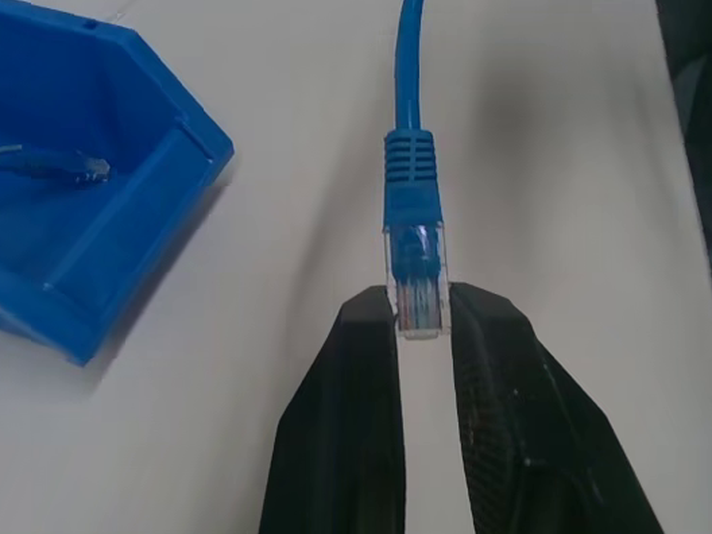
camera depth of the point at <68, 150> (millimetres): 253
the point at <231, 314> depth estimate (millimetres): 229
farthest of the point at <283, 327> and the point at <558, 397>: point at <283, 327>
the point at <225, 320> range from camera (millimetres): 227
the point at <484, 441>–the point at <68, 150> distance (millimetres): 251
depth of the point at <188, 332> (millimetres): 222
